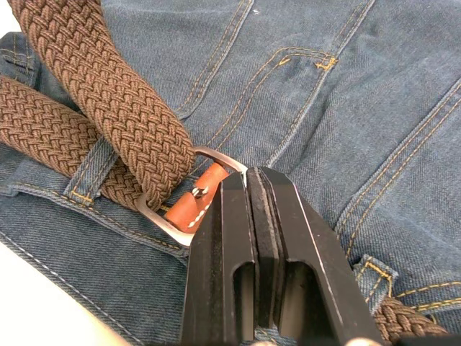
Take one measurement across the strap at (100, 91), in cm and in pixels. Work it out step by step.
Physical span ≈ 2.6 cm
Opposite edges: (79, 107), (132, 70)
Span in the image = √((132 - 79)² + (107 - 70)²) = 65 px
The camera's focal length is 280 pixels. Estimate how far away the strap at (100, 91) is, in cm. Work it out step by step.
Depth = focal length × physical span / span in the image = 280 × 2.6 / 65 = 11.2 cm
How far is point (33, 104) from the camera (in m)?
0.141
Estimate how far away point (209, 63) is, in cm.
20.5
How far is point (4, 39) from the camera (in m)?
0.185
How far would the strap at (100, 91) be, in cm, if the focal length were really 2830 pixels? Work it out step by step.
Depth = focal length × physical span / span in the image = 2830 × 2.6 / 65 = 113.2 cm
